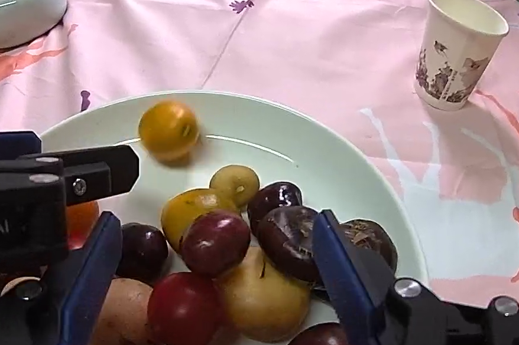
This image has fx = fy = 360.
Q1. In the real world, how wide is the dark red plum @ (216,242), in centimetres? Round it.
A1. 3 centimetres

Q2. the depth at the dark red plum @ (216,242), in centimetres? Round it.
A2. 13 centimetres

